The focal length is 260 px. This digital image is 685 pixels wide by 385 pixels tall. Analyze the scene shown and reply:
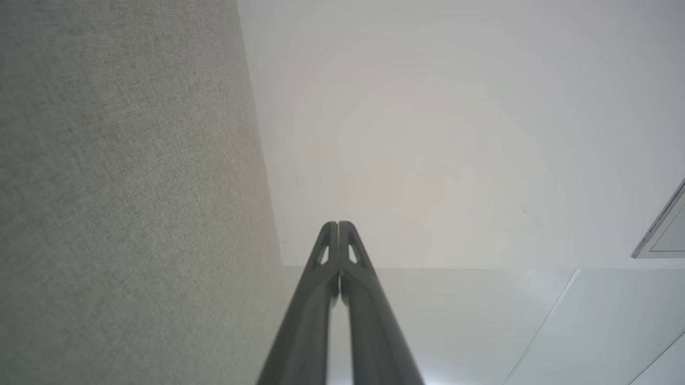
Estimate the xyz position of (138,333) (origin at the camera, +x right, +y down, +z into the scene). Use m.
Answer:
(-0.131, 0.098, 0.161)

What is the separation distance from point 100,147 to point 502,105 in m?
0.570

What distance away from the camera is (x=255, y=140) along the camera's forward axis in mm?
373

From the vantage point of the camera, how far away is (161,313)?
0.593 ft

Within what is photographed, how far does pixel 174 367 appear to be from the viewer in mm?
194

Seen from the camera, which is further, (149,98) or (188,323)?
(188,323)

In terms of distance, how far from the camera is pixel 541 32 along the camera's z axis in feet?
1.368

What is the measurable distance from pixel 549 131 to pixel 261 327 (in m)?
0.621

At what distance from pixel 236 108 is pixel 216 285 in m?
0.194

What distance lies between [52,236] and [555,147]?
27.43 inches

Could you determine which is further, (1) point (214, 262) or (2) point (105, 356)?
(1) point (214, 262)

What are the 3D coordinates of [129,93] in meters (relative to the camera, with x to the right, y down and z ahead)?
(-0.130, -0.054, 0.154)

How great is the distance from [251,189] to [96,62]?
0.743 feet

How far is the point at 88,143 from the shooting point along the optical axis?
13.0cm

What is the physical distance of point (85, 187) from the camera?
0.128m

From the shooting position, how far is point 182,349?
0.666ft

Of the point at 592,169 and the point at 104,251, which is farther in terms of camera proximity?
the point at 592,169

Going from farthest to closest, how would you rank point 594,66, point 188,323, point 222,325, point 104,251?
point 594,66 > point 222,325 > point 188,323 > point 104,251

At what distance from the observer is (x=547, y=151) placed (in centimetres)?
52.1

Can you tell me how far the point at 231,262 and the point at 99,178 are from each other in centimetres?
17.3

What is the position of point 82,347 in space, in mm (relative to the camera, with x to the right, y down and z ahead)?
(-136, 87, 126)

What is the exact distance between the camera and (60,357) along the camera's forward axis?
115mm

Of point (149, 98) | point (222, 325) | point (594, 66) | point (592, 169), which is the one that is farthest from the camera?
point (592, 169)
